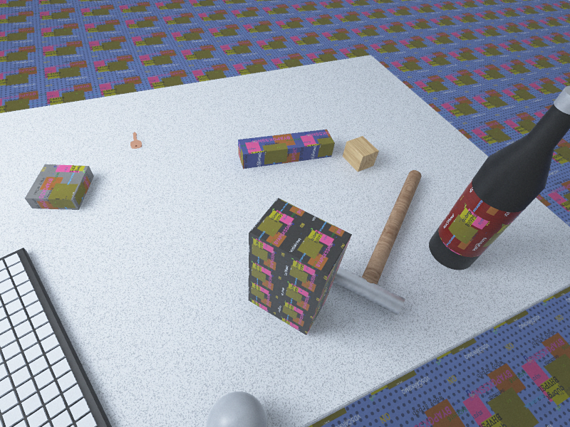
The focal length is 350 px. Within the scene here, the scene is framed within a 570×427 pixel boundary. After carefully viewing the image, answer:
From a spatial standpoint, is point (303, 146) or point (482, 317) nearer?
point (482, 317)

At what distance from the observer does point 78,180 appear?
0.594 meters

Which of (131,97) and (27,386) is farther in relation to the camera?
(131,97)

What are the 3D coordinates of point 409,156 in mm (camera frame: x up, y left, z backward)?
(123, -266, -751)

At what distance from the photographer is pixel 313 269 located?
1.190 feet

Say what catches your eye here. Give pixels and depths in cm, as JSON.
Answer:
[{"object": "block", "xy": [360, 154], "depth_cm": 67.8}, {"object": "box", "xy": [293, 263], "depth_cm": 37.5}, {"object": "bottle", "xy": [501, 191], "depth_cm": 44.4}]

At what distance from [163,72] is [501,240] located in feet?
7.083

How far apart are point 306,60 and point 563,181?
1708mm

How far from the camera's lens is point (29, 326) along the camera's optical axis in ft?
1.466

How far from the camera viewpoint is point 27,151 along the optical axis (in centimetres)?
66.4

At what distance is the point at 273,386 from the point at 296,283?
0.479ft

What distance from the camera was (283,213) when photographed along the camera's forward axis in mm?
402

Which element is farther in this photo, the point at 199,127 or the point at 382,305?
the point at 199,127

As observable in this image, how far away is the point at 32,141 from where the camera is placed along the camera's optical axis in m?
0.684

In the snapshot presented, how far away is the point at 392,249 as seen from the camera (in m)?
0.592

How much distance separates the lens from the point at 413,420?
3.535ft

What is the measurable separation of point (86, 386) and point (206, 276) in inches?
7.79

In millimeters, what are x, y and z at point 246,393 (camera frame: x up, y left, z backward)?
(-201, 42, -390)
